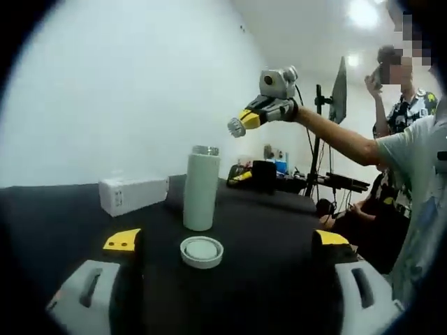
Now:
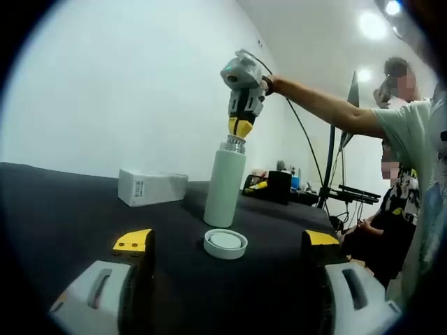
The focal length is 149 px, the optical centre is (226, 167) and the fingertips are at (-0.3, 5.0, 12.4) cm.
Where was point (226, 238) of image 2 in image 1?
[202, 247]
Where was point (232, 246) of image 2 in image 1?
[208, 256]
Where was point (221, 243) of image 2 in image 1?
[197, 254]
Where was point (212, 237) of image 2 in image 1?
[188, 247]
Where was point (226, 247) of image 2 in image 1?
[202, 258]
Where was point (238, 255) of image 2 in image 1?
[215, 264]
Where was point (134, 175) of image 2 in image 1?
[112, 186]
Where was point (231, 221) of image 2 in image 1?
[210, 224]
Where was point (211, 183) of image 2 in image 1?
[186, 187]
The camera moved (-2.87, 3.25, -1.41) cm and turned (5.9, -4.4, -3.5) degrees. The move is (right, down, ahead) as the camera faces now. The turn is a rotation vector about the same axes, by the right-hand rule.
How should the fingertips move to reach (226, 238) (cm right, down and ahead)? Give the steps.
Match in image 1: (202, 247)
Lens distortion: too large to triangulate
Depth by eye ≈ 20.1 cm
Right of the camera ≈ 0.1 cm
Down from the camera ≈ 10.4 cm
From the fingertips = (right, down, depth) − fingertips = (0.1, 10.4, 20.1) − (-0.3, 5.0, 12.4) = (0.4, 5.4, 7.7) cm
Would the fingertips close on that exact spot? no
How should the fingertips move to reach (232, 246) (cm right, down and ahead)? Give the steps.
Match in image 1: (208, 256)
Lens distortion: too large to triangulate
Depth by eye ≈ 18.1 cm
Right of the camera ≈ 0.9 cm
Down from the camera ≈ 10.7 cm
From the fingertips = (right, down, depth) − fingertips = (0.9, 10.7, 18.1) − (-0.3, 5.0, 12.4) = (1.2, 5.7, 5.7) cm
Would the fingertips close on that exact spot? no
